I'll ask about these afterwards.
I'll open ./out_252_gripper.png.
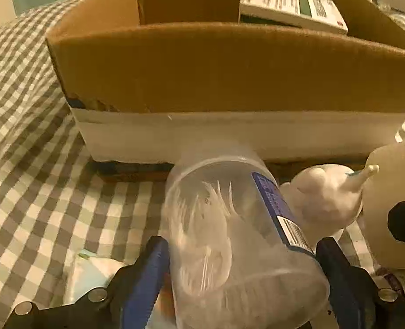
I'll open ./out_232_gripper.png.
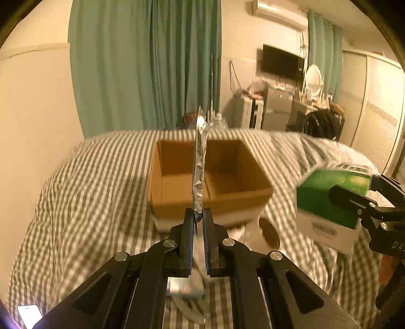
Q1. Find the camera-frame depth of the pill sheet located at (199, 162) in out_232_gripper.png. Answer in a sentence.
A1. I'd say 10.2 cm.

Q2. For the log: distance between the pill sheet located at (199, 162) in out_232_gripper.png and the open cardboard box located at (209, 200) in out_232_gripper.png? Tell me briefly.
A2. Around 14.1 cm.

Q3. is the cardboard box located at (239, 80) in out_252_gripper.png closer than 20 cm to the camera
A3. yes

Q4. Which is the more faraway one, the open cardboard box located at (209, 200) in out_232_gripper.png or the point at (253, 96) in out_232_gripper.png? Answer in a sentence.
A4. I'd go with the point at (253, 96) in out_232_gripper.png.

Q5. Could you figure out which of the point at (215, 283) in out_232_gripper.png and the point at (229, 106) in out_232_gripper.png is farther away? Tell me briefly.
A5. The point at (229, 106) in out_232_gripper.png.

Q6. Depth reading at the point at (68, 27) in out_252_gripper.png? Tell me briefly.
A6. Looks like 12.0 cm.

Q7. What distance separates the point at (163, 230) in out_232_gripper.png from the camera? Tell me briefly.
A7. About 27.8 cm.

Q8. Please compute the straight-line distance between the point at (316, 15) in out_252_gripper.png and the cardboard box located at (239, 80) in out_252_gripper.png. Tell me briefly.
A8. About 9.7 cm.

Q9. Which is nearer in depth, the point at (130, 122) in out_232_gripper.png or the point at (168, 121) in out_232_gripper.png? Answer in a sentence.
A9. The point at (130, 122) in out_232_gripper.png is closest.

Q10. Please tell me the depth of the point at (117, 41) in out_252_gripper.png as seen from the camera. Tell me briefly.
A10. 10.4 cm from the camera.

